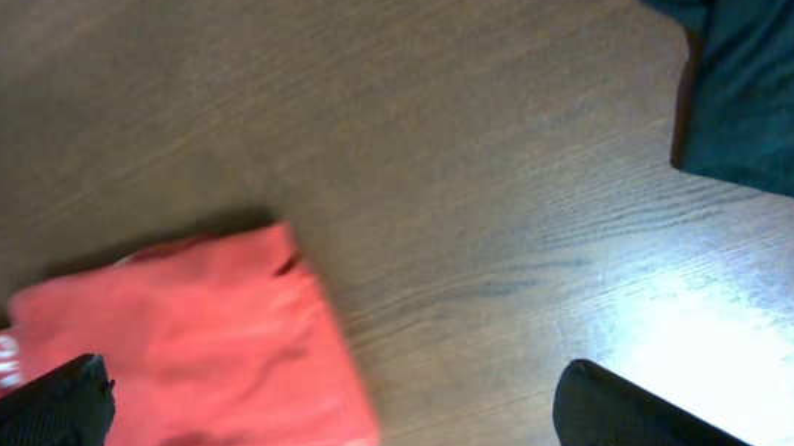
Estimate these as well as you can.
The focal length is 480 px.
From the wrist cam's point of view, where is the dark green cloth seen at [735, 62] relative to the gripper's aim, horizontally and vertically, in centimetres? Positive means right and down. 21, -4
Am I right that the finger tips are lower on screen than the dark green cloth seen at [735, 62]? Yep.
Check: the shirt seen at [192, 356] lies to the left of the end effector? Yep.
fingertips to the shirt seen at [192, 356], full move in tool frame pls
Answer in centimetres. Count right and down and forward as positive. -10, 17, 20
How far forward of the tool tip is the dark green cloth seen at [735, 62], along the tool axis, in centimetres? 19
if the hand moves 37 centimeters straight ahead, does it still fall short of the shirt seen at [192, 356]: Nope.
